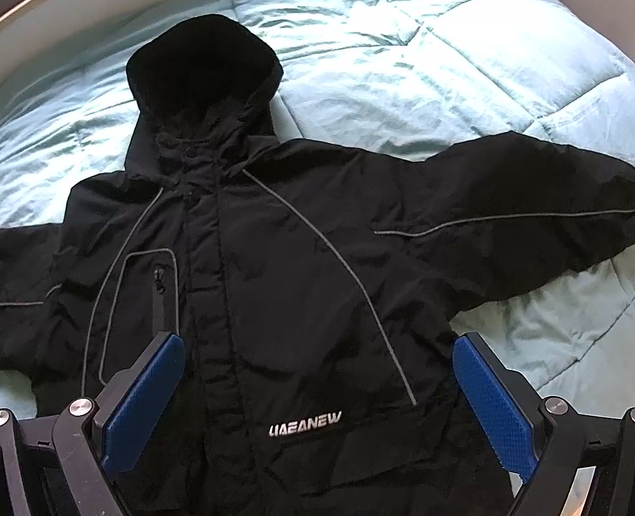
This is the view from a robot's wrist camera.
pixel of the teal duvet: (437, 46)
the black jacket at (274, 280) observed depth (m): 0.37
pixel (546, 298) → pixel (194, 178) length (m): 0.50
